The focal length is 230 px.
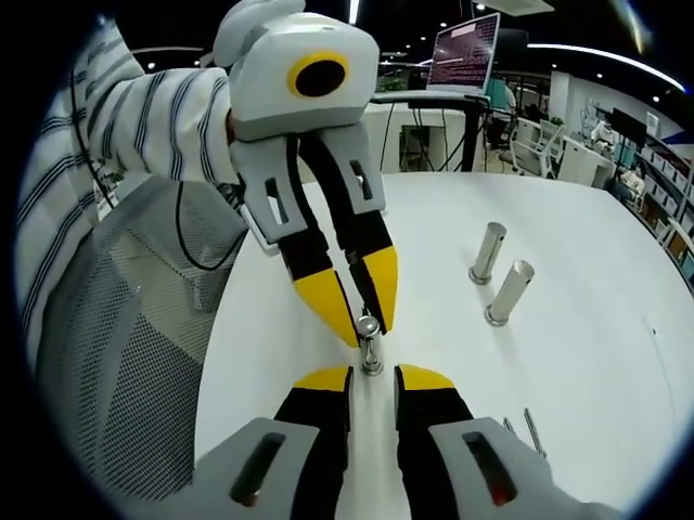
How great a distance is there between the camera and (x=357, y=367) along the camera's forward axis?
0.551ft

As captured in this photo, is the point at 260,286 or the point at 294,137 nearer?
the point at 294,137

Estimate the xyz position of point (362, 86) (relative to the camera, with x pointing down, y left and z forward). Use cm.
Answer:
(-9.0, -0.1, 8.9)

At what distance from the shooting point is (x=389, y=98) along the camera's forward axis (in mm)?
345

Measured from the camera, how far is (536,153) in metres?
1.340

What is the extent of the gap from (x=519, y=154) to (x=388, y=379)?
2.186m

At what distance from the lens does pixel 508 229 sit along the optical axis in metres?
0.288

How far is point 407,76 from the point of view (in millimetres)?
3683

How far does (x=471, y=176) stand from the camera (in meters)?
0.431

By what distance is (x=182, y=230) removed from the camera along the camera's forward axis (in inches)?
9.05

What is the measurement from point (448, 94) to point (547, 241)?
1.104 feet

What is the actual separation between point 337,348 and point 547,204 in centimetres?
48.1

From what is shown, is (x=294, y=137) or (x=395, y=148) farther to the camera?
(x=395, y=148)

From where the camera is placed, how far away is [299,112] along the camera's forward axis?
9.2 cm

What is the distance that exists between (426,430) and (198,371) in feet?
0.817

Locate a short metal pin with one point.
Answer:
(369,339)

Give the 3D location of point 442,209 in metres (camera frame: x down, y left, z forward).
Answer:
(-0.085, -0.124, 0.329)

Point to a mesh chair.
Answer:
[120,359]

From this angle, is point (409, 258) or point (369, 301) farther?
point (409, 258)
